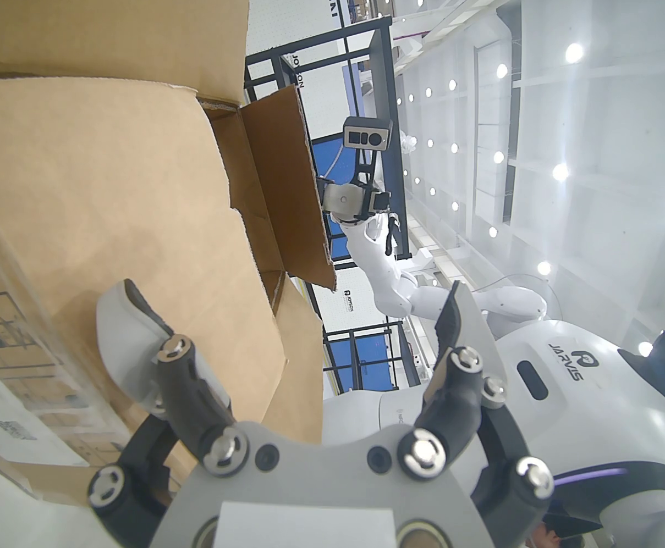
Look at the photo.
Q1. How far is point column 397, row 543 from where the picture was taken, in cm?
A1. 4.6 centimeters

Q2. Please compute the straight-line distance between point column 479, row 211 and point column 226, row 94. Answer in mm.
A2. 5703 millimeters

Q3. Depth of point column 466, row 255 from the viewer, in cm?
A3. 565.4 centimeters

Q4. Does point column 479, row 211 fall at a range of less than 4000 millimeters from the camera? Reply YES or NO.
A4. NO

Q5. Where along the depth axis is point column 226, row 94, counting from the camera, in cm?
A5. 26.1 centimeters

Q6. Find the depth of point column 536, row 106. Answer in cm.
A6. 359.5 centimeters

